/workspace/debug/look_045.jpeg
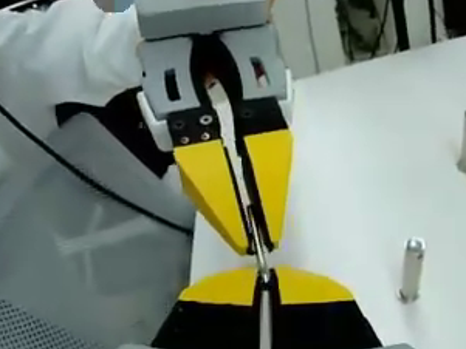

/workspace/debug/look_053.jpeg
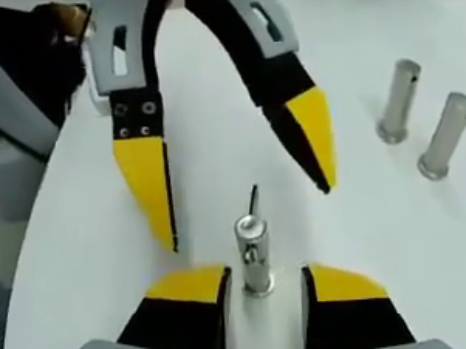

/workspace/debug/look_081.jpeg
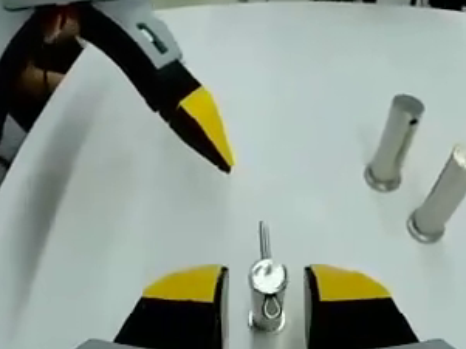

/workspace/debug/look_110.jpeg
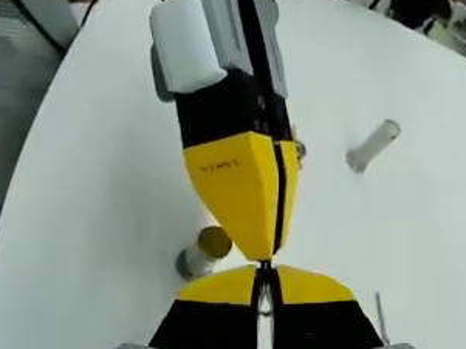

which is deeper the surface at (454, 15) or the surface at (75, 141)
The surface at (454, 15).

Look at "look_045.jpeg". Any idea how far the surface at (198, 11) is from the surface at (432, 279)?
24.6 cm.

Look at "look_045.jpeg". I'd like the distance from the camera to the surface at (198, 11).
16.1 cm.

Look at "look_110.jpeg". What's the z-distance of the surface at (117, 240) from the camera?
22.0 cm.

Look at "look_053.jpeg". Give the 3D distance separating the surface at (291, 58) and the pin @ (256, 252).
9.2 cm.

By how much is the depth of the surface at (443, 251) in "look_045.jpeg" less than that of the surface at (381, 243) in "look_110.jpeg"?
6.4 cm.

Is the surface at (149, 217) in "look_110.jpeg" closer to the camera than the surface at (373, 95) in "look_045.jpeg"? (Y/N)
Y.

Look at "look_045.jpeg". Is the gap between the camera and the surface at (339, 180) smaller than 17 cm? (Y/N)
N.

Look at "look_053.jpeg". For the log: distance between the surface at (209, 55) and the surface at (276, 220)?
22.6 cm.

